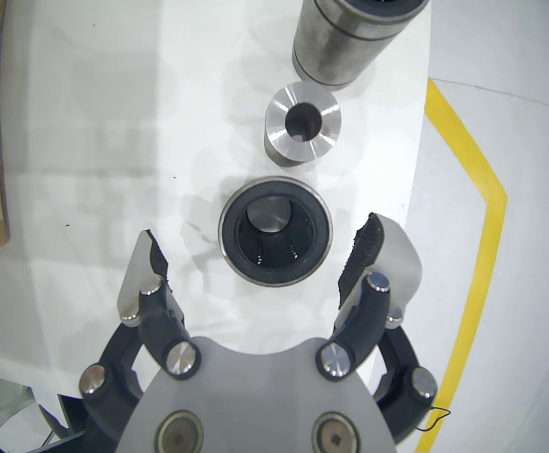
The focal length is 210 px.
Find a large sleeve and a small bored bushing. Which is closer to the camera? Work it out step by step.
Large sleeve: pixel (342, 39), depth: about 8.6 cm
Small bored bushing: pixel (302, 123), depth: about 10.9 cm
Depths: 8.6 < 10.9
Closer to the camera: large sleeve
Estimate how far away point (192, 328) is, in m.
0.174
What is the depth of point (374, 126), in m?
0.144
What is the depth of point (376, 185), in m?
0.151
